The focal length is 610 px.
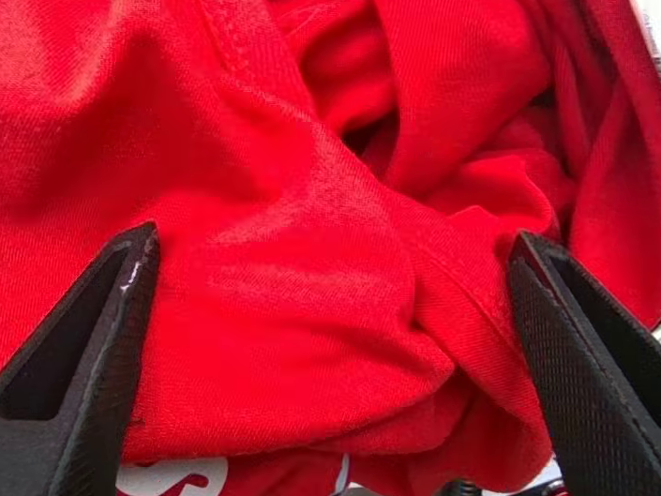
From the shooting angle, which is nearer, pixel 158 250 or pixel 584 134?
pixel 158 250

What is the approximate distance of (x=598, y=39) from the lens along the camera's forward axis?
13.4 centimetres

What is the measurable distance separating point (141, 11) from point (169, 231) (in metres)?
0.039

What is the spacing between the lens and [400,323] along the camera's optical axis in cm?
10.7

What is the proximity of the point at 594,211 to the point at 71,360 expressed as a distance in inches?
4.59

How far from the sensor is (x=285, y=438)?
10.1 cm

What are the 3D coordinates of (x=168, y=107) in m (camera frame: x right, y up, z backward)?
(-0.029, 0.024, -0.105)

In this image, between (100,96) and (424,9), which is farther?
(424,9)

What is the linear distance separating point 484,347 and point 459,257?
0.058 feet

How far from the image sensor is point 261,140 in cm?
11.4

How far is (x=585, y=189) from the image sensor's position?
145 mm

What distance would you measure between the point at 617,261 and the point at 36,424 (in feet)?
0.411

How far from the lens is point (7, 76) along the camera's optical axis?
9.6 cm

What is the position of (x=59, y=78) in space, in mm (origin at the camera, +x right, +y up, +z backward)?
(-45, 28, -98)

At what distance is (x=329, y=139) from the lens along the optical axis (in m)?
0.116

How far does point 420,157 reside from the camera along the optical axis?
13.6 centimetres

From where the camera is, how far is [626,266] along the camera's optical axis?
0.143 metres

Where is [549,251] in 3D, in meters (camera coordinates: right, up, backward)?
(0.038, -0.001, -0.110)
